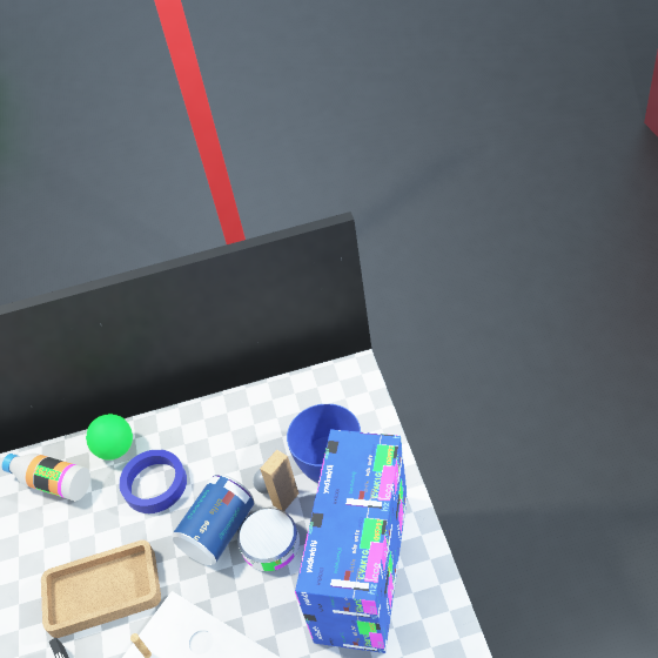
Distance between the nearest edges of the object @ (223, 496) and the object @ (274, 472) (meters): 0.02 metres
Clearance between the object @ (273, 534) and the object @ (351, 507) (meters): 0.05 metres
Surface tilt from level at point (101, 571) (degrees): 1 deg
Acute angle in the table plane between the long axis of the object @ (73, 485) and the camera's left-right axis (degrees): 21 deg
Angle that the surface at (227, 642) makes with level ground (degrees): 0 deg
